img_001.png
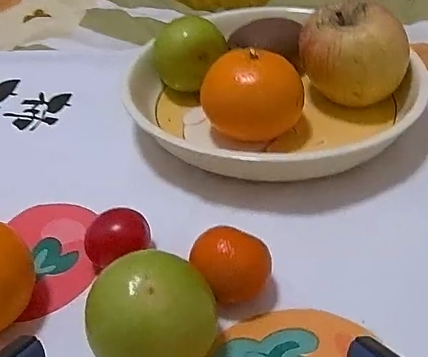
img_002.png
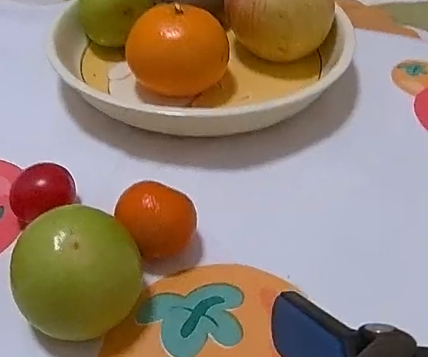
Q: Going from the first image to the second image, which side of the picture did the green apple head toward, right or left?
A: left
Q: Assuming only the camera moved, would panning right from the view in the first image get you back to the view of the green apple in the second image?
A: yes
